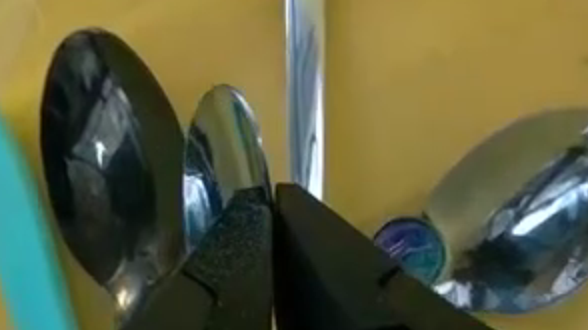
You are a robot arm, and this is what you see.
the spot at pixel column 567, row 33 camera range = 15.2 centimetres
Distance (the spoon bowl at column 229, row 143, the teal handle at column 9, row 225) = 7.1 centimetres
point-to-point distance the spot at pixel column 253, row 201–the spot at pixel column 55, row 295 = 8.6 centimetres
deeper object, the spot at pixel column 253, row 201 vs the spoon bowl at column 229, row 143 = The spoon bowl at column 229, row 143
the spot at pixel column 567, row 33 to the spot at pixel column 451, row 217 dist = 5.0 centimetres
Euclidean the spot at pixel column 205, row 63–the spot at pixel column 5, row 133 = 5.7 centimetres
